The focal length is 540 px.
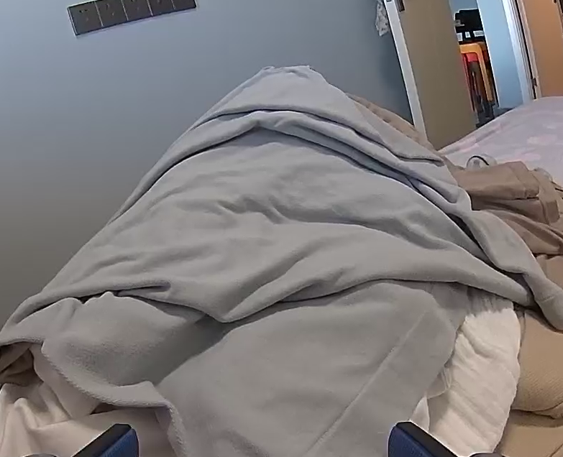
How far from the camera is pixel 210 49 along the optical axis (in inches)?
60.08

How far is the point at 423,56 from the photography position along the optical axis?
218.6cm

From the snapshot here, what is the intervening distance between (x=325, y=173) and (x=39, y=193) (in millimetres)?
1164

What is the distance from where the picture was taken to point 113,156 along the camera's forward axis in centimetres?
135.1

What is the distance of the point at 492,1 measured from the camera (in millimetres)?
3324

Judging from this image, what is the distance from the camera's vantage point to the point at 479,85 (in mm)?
3784

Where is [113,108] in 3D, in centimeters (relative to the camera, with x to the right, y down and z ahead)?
(-43.2, -32.2, 134.3)

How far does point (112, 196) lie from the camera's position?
1357 mm

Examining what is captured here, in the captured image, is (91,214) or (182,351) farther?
(91,214)

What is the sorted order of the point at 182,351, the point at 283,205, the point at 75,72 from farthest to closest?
the point at 75,72 > the point at 283,205 > the point at 182,351

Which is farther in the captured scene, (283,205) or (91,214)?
(91,214)

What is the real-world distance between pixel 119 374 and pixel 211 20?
1.515m

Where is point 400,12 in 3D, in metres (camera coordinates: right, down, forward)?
(0.478, -0.884, 2.026)

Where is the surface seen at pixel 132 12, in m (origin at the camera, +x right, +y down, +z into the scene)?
(-0.395, -0.600, 1.352)

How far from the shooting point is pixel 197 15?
58.51 inches

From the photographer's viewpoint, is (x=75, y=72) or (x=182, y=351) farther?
(x=75, y=72)

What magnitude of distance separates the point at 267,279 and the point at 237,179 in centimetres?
5.8

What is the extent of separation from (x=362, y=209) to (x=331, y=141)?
0.151ft

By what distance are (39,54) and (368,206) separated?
4.047 ft

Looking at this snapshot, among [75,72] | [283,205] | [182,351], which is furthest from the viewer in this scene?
[75,72]

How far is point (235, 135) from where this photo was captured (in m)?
0.259

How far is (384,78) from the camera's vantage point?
81.66 inches

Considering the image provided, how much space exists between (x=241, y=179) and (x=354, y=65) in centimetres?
184.0
